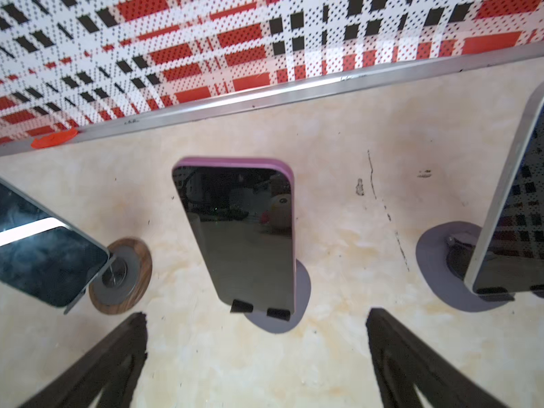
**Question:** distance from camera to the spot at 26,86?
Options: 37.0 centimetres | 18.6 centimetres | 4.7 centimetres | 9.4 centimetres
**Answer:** 37.0 centimetres

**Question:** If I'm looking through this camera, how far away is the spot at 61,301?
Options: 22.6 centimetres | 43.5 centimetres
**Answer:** 22.6 centimetres

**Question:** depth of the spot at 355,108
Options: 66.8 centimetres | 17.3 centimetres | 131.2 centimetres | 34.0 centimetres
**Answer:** 34.0 centimetres

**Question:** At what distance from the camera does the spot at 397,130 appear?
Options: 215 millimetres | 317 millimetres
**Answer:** 317 millimetres

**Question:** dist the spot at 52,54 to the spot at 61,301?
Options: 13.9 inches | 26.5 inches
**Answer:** 13.9 inches

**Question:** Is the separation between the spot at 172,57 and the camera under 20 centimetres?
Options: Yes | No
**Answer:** No

